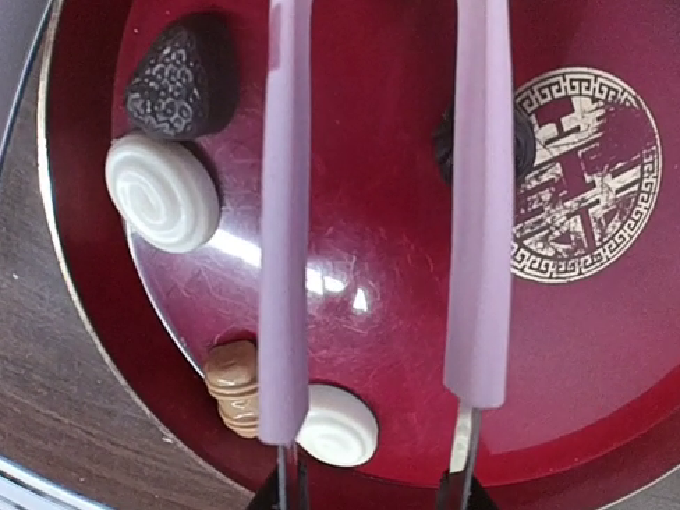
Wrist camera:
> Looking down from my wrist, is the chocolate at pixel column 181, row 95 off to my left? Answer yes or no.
Yes.
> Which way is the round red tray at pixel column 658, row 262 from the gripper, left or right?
Right.
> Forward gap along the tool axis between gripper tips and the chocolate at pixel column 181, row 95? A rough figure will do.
5cm.
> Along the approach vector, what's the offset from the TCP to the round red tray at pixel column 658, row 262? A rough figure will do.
7cm.
